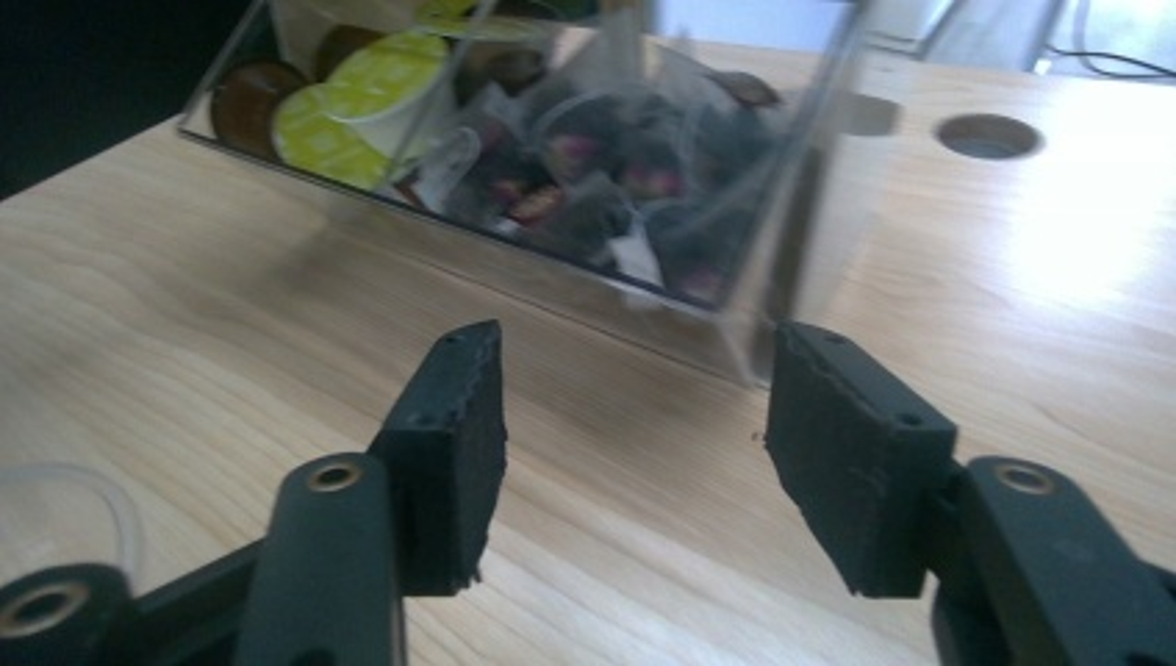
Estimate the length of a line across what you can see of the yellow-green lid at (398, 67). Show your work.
Physical size ≈ 4.9 cm
Endpoints: (328, 96), (444, 50)
Size in the image = √((444 - 328)² + (96 - 50)²) = 125 px
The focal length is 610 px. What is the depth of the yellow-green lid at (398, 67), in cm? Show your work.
Depth = focal length × physical size / size in the image = 610 × 4.9 / 125 = 23.9 cm
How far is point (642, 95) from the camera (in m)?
0.202
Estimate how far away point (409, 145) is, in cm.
21.6
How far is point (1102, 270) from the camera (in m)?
0.244
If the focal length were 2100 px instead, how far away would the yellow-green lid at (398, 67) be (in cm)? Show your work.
Depth = focal length × physical size / size in the image = 2100 × 4.9 / 125 = 82.3 cm
